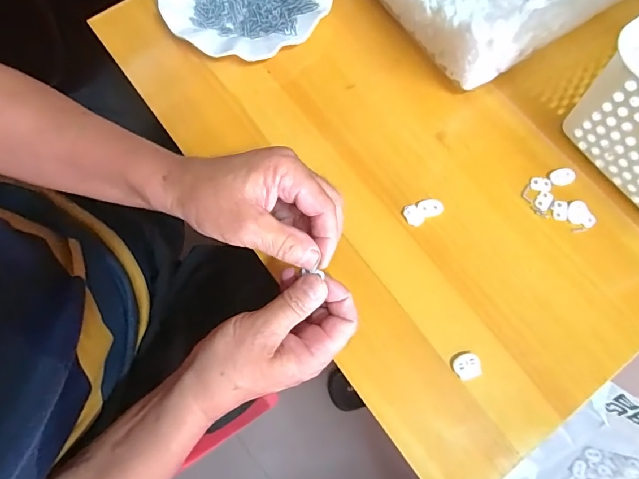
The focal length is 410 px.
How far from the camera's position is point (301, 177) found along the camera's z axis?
0.924 feet

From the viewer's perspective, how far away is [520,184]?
39.7 centimetres

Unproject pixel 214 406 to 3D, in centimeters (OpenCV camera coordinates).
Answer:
(-7.0, 11.2, 27.6)

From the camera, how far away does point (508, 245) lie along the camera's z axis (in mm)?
381

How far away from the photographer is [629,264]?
0.372 meters

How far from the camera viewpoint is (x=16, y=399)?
23.6cm

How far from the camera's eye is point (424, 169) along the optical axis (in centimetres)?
40.3

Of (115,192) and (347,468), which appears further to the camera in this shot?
(347,468)

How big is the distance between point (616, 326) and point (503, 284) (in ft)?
0.322

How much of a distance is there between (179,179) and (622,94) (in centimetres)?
34.6

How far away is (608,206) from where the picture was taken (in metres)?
0.387

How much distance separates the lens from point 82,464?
11.14 inches

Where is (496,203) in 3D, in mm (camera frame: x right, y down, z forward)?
(168, -35, 393)

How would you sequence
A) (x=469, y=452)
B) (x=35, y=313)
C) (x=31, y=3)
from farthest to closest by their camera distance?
1. (x=31, y=3)
2. (x=469, y=452)
3. (x=35, y=313)

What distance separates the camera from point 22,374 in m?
0.248

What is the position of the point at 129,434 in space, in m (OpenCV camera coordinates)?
(-0.129, 0.133, 0.282)

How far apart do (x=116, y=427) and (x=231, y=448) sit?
0.566m

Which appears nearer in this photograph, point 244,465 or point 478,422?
point 478,422

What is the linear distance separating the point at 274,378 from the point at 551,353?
0.783 ft

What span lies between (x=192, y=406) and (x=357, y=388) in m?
0.138

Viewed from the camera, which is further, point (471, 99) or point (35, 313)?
point (471, 99)

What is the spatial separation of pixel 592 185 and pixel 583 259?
7.4 cm

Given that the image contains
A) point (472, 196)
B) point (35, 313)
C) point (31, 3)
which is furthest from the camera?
point (31, 3)
